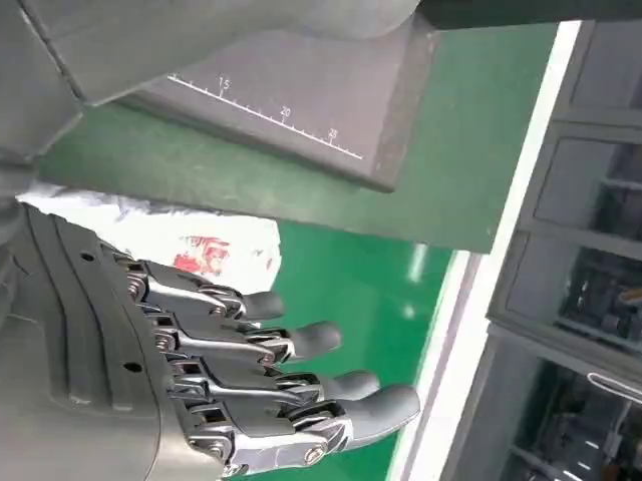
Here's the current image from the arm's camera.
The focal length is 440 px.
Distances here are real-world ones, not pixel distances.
Measure how far the spot at pixel x=601, y=113 and the spot at pixel x=293, y=118 are from each other. Write numbers in words.
Two hundred thirty-one centimetres

Please report the distance between the lens and the spot at pixel x=342, y=220. Write numbers in words.
Forty centimetres

Where along the depth axis is the spot at pixel x=235, y=122, counting from the camera? Write numbers in words.
Twenty-six centimetres

How far does the camera sit from the spot at pixel x=353, y=54? Write numbers in words.
Thirty-one centimetres

For this image, determine the depth of the spot at pixel x=601, y=113. Write numbers in words.
Two hundred eight centimetres

